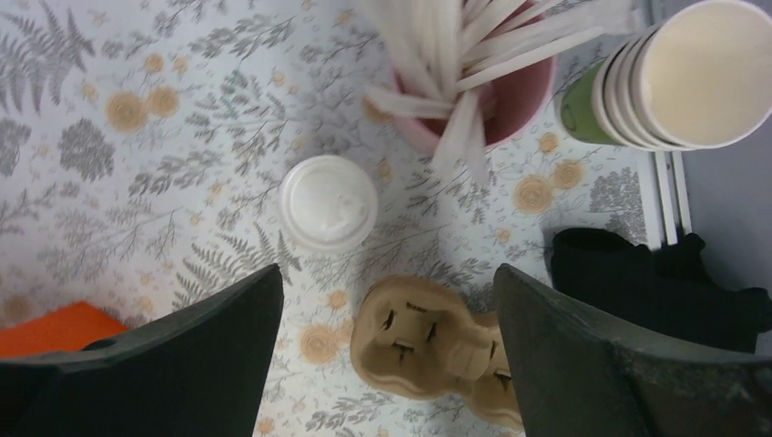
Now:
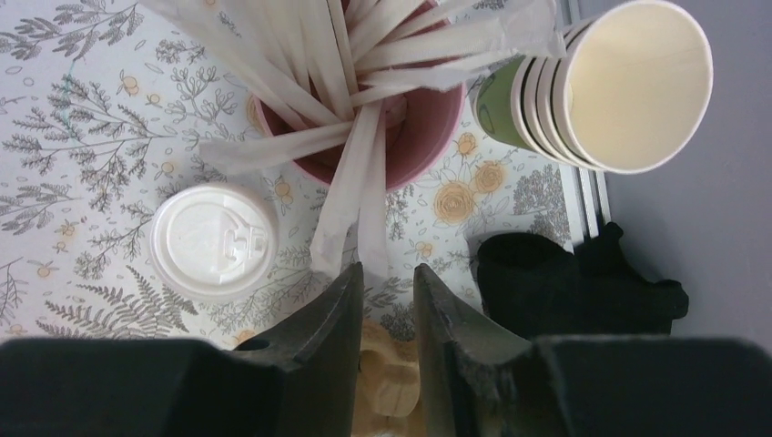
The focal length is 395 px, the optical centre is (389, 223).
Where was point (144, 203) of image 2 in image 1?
[274, 172]
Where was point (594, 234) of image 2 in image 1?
[672, 241]
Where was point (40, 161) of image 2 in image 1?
[206, 133]
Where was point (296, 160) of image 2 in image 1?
[414, 120]
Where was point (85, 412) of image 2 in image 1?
on the gripper
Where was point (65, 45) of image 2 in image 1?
[238, 48]
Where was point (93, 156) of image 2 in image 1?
[243, 132]
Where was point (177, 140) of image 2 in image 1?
[305, 123]
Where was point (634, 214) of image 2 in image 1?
[718, 225]
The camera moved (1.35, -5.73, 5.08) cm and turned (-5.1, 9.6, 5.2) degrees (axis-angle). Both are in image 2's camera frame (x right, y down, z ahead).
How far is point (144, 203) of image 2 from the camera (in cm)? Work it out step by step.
In image 1: (274, 172)
Lens distortion: small
Without the rotation = (274, 172) rotated by (5.1, -9.6, -5.2) degrees = (189, 146)
Shift in y = 146 - 203 = -57 px
Pixels from centre = 146 - 223 = -77 px
Depth = (focal length · move down - pixels from centre · move ahead) / shift = (395 · (-5.73) - (-77) · 5.08) / (-57) = (-2263.35 - (-391.16)) / (-57) = -1872.19 / (-57) = 32.8 cm
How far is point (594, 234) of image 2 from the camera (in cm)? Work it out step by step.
In image 1: (672, 241)
Lens distortion: small
Without the rotation = (672, 241) rotated by (5.1, -9.6, -5.2) degrees = (581, 185)
Shift in y = 185 - 234 = -49 px
Pixels from centre = 185 - 223 = -38 px
Depth = (focal length · move down - pixels from centre · move ahead) / shift = (395 · (-5.73) - (-38) · 5.08) / (-49) = (-2263.35 - (-193.04)) / (-49) = -2070.31 / (-49) = 42.3 cm
